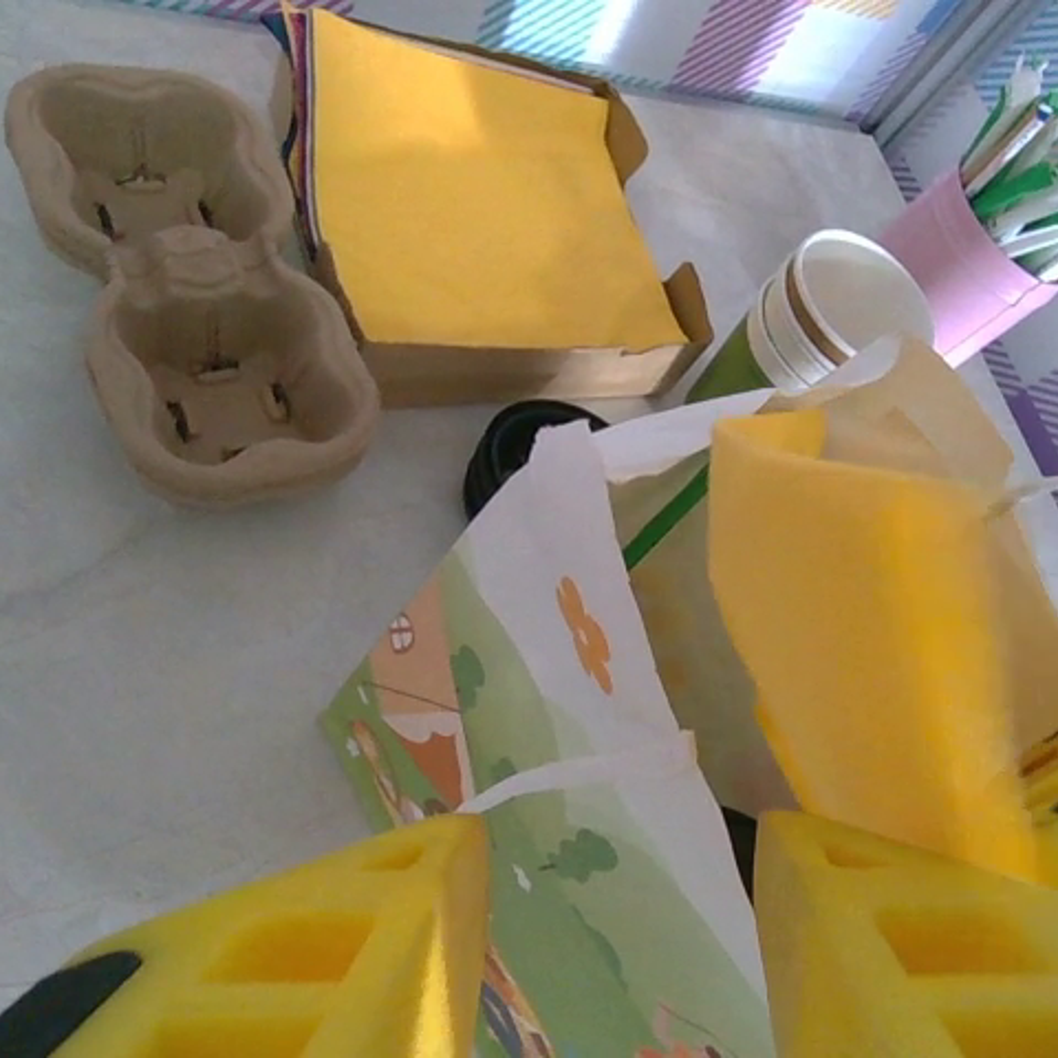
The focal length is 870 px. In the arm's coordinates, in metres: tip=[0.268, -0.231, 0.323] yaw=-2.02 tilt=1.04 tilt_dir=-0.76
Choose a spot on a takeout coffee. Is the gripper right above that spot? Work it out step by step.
Takeout coffee: at (499, 452)
Spot straight below the gripper: (245, 970)
Gap right in the picture ~ 0.069 m
Gap up in the picture ~ 0.226 m
Picture right, in the arm's axes = (cos(yaw), sin(yaw)) = (cos(-2.02), sin(-2.02)) = (-0.434, -0.901)
Picture up, in the arm's axes = (-sin(yaw), cos(yaw)) = (0.901, -0.434)
Move = gap right * picture right + gap up * picture up = 0.069 * (-0.434, -0.901) + 0.226 * (0.901, -0.434) = (0.174, -0.160) m
New position = tip + move = (0.268, -0.231) + (0.174, -0.160) = (0.442, -0.391) m
Distance to move = sqrt(0.174**2 + (-0.160)**2) = 0.236 m
Lined up (within 0.02 m)? 0.236 >= 0.02, so no
